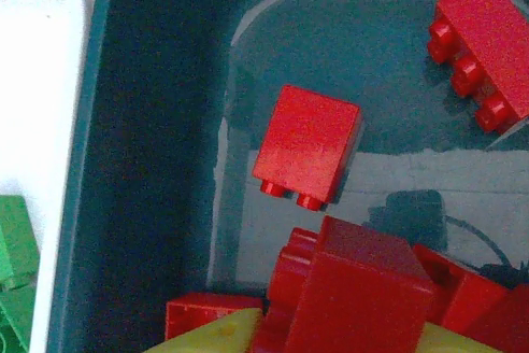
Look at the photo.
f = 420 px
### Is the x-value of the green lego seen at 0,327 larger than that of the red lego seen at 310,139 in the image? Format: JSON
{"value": "no"}

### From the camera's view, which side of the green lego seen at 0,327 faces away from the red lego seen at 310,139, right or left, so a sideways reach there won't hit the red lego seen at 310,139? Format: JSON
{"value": "left"}

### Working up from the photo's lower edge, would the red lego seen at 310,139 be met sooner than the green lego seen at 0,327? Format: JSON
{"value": "no"}

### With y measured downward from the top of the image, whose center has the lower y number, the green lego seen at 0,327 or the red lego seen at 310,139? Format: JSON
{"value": "the red lego"}

